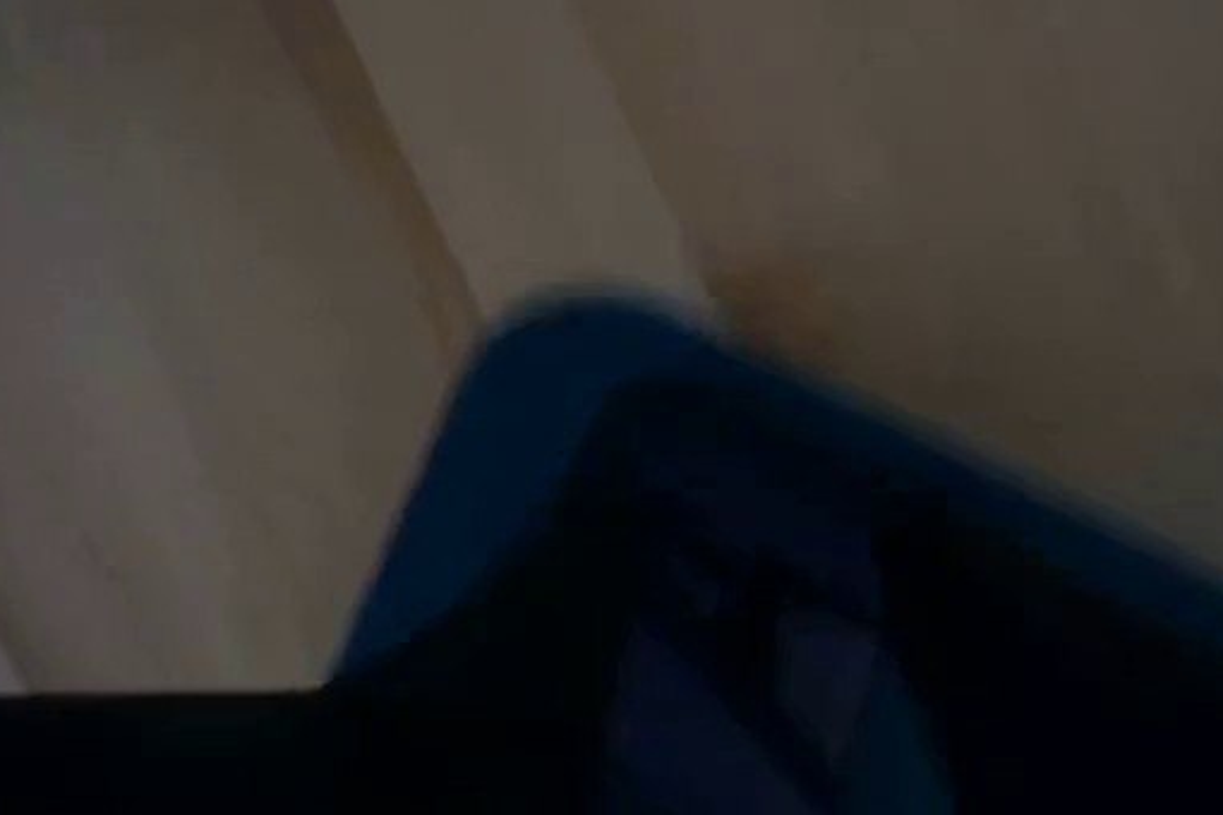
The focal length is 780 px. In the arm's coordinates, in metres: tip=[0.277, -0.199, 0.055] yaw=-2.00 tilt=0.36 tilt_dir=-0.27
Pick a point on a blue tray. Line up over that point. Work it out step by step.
Blue tray: pixel (631, 454)
Spot straight below the gripper: (748, 482)
Error right in the picture ≈ -0.025 m
Error up in the picture ≈ 0.006 m
Picture right, in the arm's axes = (cos(yaw), sin(yaw)) = (cos(-2.00), sin(-2.00)) = (-0.416, -0.909)
Picture up, in the arm's axes = (-sin(yaw), cos(yaw)) = (0.909, -0.416)
Move = error right × picture right + error up × picture up = -0.025 × (-0.416, -0.909) + 0.006 × (0.909, -0.416) = (0.016, 0.020) m
New position = tip + move = (0.277, -0.199) + (0.016, 0.020) = (0.293, -0.179) m
Distance to move = √(0.016² + 0.020²) = 0.026 m
Lined up already (within 0.02 m)? 0.026 ≥ 0.02, so no
